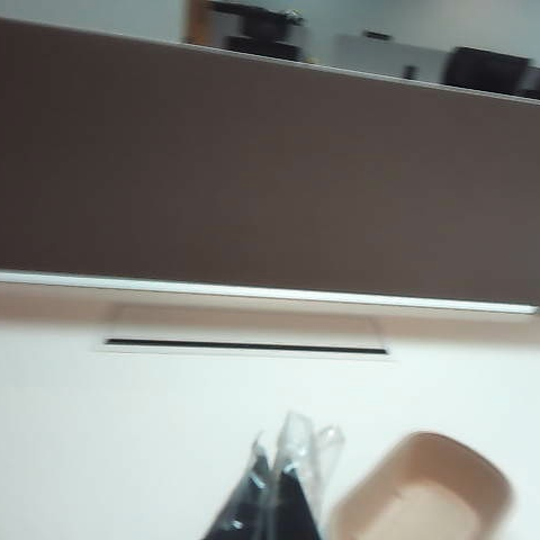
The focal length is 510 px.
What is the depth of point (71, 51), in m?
0.599
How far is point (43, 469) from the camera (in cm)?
46.4
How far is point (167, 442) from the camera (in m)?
0.515
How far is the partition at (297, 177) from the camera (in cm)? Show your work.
Physical size ≈ 32.1 cm
Edge pixels: (281, 287), (313, 68)
Apparent size = √((313 − 281)² + (287 − 68)²) = 221 px
Depth = focal length × physical size / apparent size = 510 × 32.1 / 221 = 74.1 cm
